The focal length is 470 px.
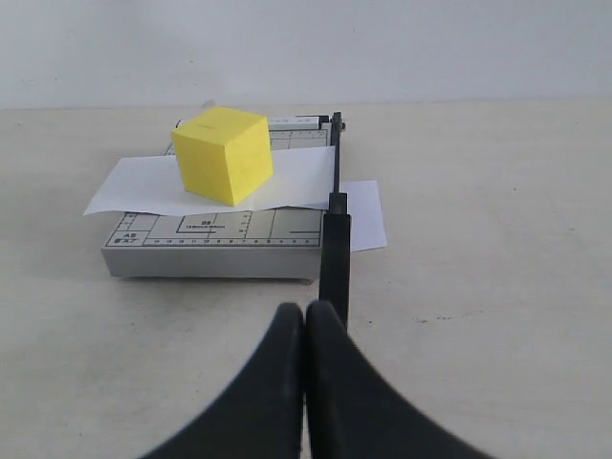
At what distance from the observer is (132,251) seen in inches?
14.64

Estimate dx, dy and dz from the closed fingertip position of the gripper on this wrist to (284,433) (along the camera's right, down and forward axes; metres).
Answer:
(-0.002, -0.001, -0.056)

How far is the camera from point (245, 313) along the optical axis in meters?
0.357

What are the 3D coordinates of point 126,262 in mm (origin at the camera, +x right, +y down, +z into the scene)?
(-143, 43, 379)

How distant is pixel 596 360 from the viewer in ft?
1.001

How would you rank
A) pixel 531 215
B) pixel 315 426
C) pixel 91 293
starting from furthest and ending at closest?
pixel 531 215
pixel 91 293
pixel 315 426

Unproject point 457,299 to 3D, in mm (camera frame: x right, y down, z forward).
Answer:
(114, 68, 354)

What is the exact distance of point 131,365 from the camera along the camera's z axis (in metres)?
0.325

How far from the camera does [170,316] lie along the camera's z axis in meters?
0.360

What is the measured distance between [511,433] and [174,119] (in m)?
0.555

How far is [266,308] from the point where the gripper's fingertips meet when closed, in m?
0.245

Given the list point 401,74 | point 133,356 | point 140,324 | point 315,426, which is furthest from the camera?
point 401,74

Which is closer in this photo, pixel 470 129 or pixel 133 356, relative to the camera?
pixel 133 356

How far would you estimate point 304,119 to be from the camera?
52.5 centimetres

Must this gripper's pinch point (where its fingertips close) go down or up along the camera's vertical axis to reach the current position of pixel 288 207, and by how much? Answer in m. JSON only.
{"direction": "up", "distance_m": 0.033}

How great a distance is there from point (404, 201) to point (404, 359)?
0.185 metres

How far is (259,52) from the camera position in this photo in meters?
0.634

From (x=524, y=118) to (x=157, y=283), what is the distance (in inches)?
18.69

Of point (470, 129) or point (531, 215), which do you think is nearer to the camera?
point (531, 215)

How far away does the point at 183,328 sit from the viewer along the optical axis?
349 millimetres

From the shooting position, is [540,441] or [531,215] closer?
[540,441]

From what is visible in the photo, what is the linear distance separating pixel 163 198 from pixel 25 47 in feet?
1.375

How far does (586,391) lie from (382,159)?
1.008ft

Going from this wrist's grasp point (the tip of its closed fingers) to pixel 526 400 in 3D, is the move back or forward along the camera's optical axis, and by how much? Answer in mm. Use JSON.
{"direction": "forward", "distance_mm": 166}

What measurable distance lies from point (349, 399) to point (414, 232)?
359 millimetres

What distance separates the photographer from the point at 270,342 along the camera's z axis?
0.093m

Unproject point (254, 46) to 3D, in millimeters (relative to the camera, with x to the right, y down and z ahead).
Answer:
(-66, -217, 630)
